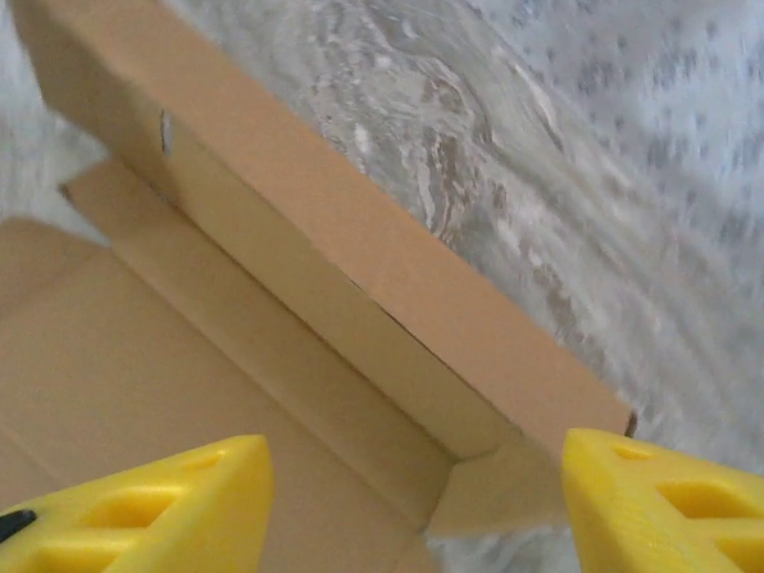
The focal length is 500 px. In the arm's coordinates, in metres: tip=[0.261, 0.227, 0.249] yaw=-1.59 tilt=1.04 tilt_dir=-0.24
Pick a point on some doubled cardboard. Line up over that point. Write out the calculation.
Doubled cardboard: at (485, 392)
Spot straight below the gripper: (275, 538)
Gap right in the picture ≈ 0.051 m
Gap up in the picture ≈ 0.038 m
Picture right, in the arm's axes = (cos(yaw), sin(yaw)) = (cos(-1.59), sin(-1.59)) = (-0.019, -1.000)
Picture up, in the arm's axes = (-sin(yaw), cos(yaw)) = (1.000, -0.019)
Move = gap right × picture right + gap up × picture up = 0.051 × (-0.019, -1.000) + 0.038 × (1.000, -0.019) = (0.037, -0.052) m
New position = tip + move = (0.261, 0.227) + (0.037, -0.052) = (0.298, 0.175) m
Distance to move = √(0.037² + (-0.052)²) = 0.064 m
Already lined up (within 0.02 m)? 0.064 ≥ 0.02, so no
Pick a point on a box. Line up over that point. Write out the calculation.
Box: at (265, 296)
Spot straight below the gripper: (275, 538)
Gap right in the picture ≈ -0.026 m
Gap up in the picture ≈ 0.147 m
Picture right, in the arm's axes = (cos(yaw), sin(yaw)) = (cos(-1.59), sin(-1.59)) = (-0.019, -1.000)
Picture up, in the arm's axes = (-sin(yaw), cos(yaw)) = (1.000, -0.019)
Move = gap right × picture right + gap up × picture up = -0.026 × (-0.019, -1.000) + 0.147 × (1.000, -0.019) = (0.147, 0.023) m
New position = tip + move = (0.261, 0.227) + (0.147, 0.023) = (0.408, 0.250) m
Distance to move = √(0.147² + 0.023²) = 0.149 m
Already lined up (within 0.02 m)? 0.149 ≥ 0.02, so no
